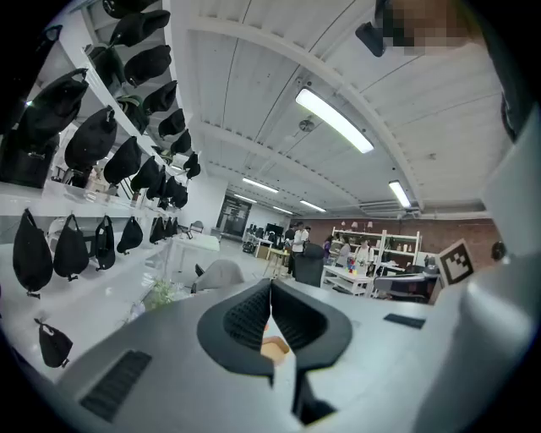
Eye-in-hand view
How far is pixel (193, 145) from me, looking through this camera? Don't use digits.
Two hundred sixty-two centimetres
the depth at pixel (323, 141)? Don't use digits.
Two hundred four centimetres
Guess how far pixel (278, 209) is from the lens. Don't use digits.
Five hundred twenty-two centimetres
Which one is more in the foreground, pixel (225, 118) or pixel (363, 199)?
Pixel (225, 118)
